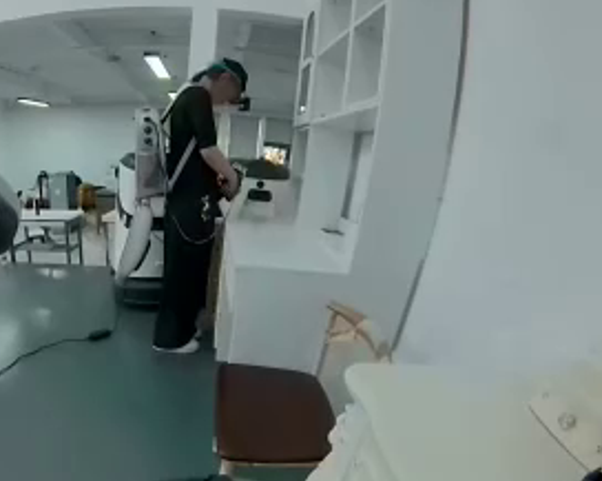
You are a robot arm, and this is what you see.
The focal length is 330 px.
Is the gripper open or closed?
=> The gripper's jaws can't be clearly seen here, so I can't tell whether it is open or closed.
Compute the depth difference, the point at (x=465, y=291) minus the point at (x=381, y=406). Answer in centimetres. Reply in plain English.
=> The point at (x=465, y=291) sits 49 centimeters further back.
The point at (x=333, y=395) and the person at (x=189, y=207): which one is nearer to the camera? Reply in plain English.
=> Looks like the point at (x=333, y=395).
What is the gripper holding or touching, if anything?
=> No gripper can be made out clearly in this picture, and nothing is plainly being held by one.
Estimate how far the person at (x=189, y=207) lies from the point at (x=291, y=311) in the physical scene. Answer in centimetres. Reply in plain English.
=> Somewhere around 79 centimeters.
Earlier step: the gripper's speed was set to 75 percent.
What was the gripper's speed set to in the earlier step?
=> It was set to 75 percent.
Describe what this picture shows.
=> A person in dark clothes and a cap stands at a white counter with shelves above it, wearing a pack on their back, with a dark brown-seated chair in the foreground and a grey-green floor.
